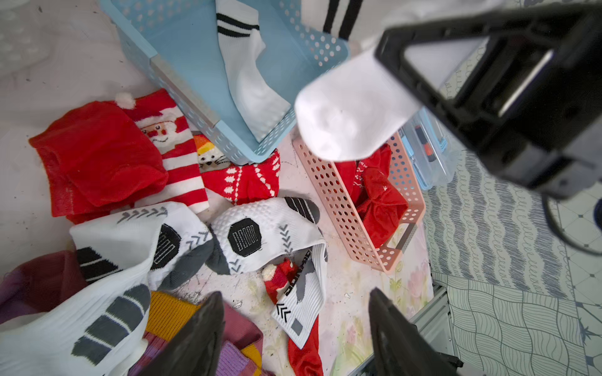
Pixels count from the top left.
The white patterned sock at (304,294) has a depth from the camera of 33.7 cm.
Between pixel (66,277) and pixel (532,190), the one that lies farther from the camera is pixel (66,277).
The white patterned sock at (304,294) lies at a distance from pixel (128,223) of about 25.7 cm.
Pixel (251,187) sits 31.7 cm from the camera.
